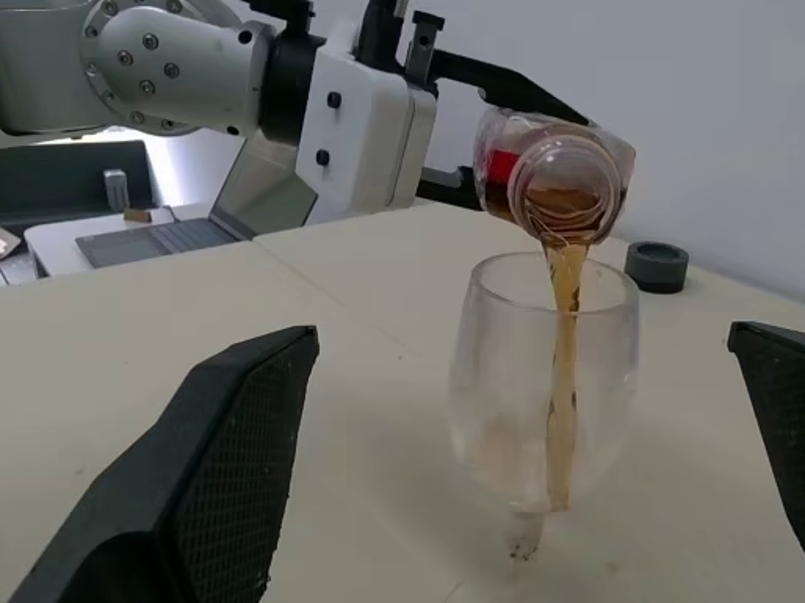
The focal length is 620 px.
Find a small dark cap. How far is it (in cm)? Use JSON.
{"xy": [656, 265], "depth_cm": 65.5}
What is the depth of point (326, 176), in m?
0.228
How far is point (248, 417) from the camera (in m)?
0.073
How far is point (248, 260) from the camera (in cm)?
70.6
